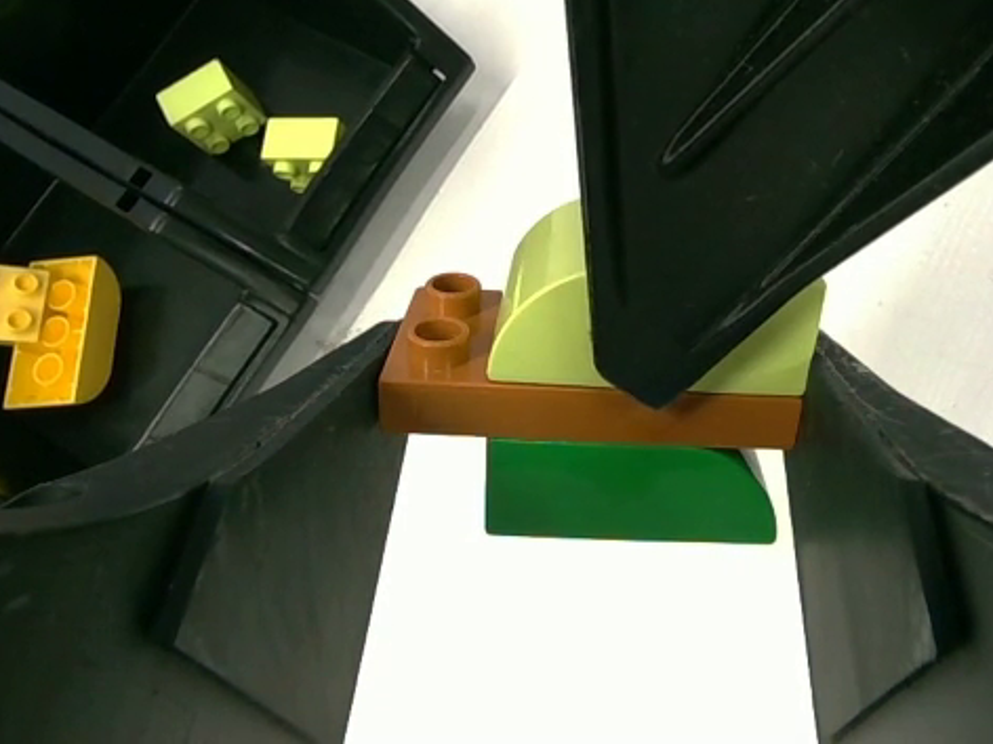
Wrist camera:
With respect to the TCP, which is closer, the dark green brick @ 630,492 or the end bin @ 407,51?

The dark green brick

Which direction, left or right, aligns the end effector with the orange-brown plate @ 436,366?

Left

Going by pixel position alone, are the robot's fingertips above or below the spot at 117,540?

Above

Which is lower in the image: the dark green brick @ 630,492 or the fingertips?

The dark green brick @ 630,492

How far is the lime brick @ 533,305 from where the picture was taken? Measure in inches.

4.5 inches

